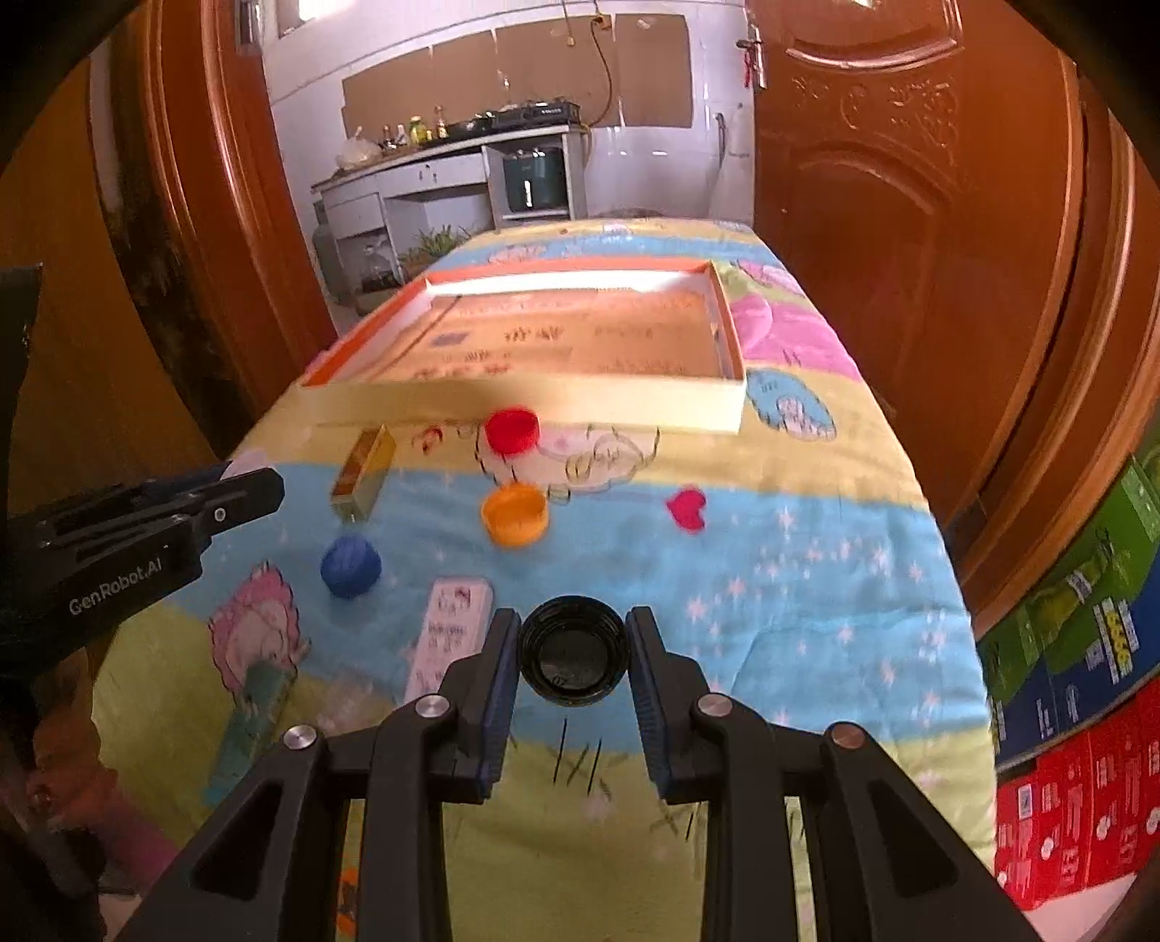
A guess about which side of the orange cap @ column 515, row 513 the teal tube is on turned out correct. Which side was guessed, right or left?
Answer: left
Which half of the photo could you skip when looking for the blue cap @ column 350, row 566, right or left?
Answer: right
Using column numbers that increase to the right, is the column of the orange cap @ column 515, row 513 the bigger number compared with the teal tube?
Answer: yes
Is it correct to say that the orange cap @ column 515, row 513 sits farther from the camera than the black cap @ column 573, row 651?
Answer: yes
